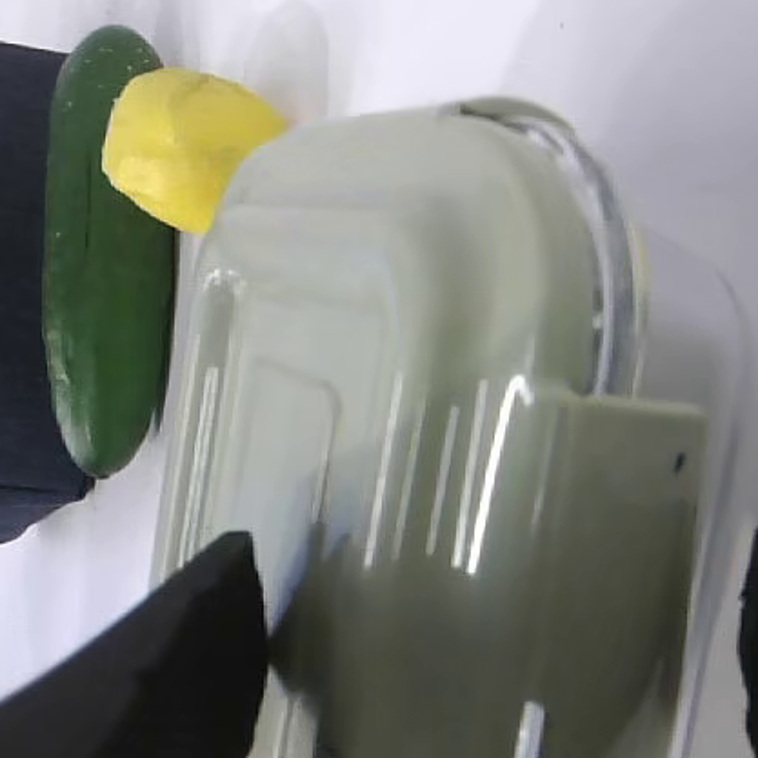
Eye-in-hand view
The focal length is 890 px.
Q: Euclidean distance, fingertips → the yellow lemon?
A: Distance from the claw tips to the yellow lemon is estimated at 199mm.
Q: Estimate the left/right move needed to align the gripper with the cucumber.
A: The side offset from the fingertips to the cucumber works out to 143mm to the left.
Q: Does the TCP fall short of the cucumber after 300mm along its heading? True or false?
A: false
